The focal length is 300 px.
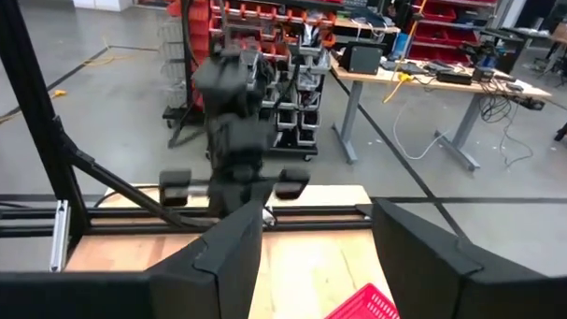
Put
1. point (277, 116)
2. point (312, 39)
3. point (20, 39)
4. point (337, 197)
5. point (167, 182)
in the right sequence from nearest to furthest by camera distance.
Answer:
1. point (167, 182)
2. point (20, 39)
3. point (337, 197)
4. point (312, 39)
5. point (277, 116)

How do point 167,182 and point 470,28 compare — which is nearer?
point 167,182

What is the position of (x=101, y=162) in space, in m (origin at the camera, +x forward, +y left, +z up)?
(2.242, 1.358, -0.021)

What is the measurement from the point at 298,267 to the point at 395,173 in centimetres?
212.5

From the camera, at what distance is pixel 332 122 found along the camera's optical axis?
329.1 centimetres

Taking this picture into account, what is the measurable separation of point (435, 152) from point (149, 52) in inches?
167.34

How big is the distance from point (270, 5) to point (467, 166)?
89.14 inches

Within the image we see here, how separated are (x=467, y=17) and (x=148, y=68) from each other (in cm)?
479.8

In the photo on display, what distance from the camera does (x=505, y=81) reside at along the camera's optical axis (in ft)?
8.316

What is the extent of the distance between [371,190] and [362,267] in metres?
1.721

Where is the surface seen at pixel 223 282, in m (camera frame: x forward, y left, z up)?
(0.063, 0.013, -0.026)

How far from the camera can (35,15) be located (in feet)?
17.200

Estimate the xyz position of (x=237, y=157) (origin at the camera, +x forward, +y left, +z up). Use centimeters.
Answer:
(36.0, 5.4, 0.2)

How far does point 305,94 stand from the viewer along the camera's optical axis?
90.94 inches

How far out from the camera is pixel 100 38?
489.2 cm

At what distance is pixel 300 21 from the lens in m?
2.031

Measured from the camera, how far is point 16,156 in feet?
7.227

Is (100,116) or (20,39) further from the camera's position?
(100,116)

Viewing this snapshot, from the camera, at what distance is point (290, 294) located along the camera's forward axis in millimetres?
624

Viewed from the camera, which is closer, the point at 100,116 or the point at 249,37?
the point at 249,37

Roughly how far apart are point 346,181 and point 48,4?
675.0 cm

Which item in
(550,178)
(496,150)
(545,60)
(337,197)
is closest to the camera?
(337,197)

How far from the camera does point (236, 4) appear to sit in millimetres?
2004
